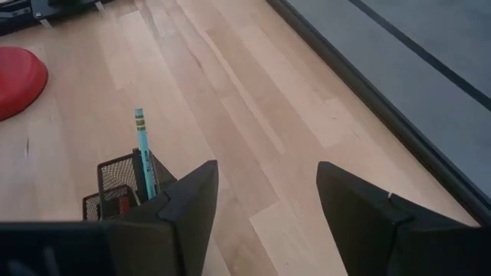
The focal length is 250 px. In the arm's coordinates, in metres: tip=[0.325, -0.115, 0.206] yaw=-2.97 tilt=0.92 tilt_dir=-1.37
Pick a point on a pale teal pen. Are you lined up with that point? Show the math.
Pale teal pen: pixel (142, 149)
Going straight down, the gripper lands at: (261, 251)
Gap right in the picture ≈ -0.114 m
Gap up in the picture ≈ 0.076 m
Picture right, in the arm's axes = (cos(yaw), sin(yaw)) = (cos(-2.97), sin(-2.97)) = (-0.985, -0.171)
Picture up, in the arm's axes = (-sin(yaw), cos(yaw)) = (0.171, -0.985)
Move = gap right * picture right + gap up * picture up = -0.114 * (-0.985, -0.171) + 0.076 * (0.171, -0.985) = (0.125, -0.055) m
Target = tip + move = (0.325, -0.115) + (0.125, -0.055) = (0.450, -0.170) m
Distance to move = sqrt(0.125^2 + (-0.055)^2) = 0.137 m
Lined up (within 0.02 m)? 0.137 >= 0.02, so no
